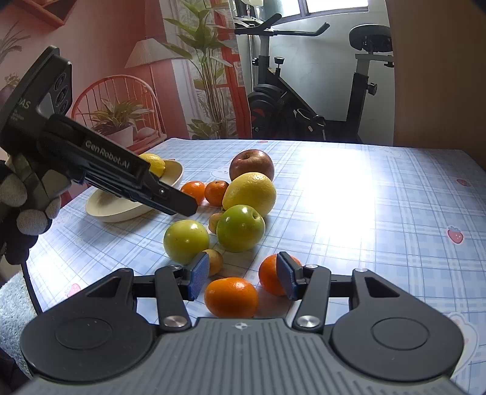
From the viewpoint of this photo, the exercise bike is 1187 mm away.
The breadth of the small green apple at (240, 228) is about 49 mm.
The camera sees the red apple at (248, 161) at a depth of 301 mm.
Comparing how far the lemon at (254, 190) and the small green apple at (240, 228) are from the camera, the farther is the lemon.
